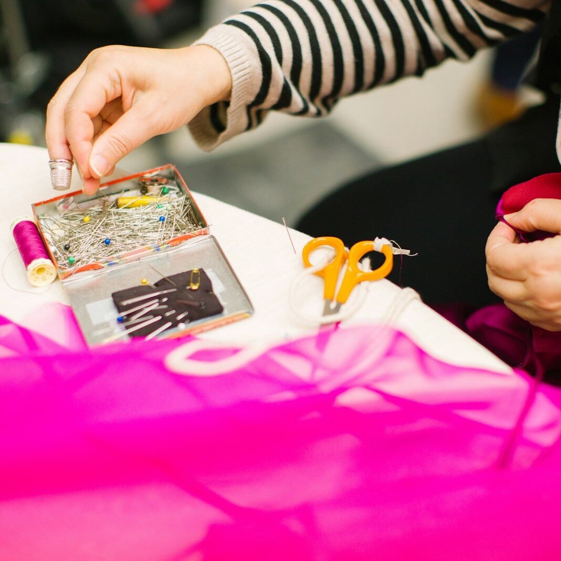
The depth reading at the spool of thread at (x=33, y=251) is 63.4 cm.
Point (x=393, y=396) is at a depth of 56.3 cm.
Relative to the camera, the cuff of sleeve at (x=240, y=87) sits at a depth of 72.1 cm.
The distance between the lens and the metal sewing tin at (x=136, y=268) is 64.0 cm.
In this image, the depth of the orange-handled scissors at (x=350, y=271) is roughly 62.7 cm.
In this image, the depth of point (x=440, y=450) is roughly 55.6 cm.
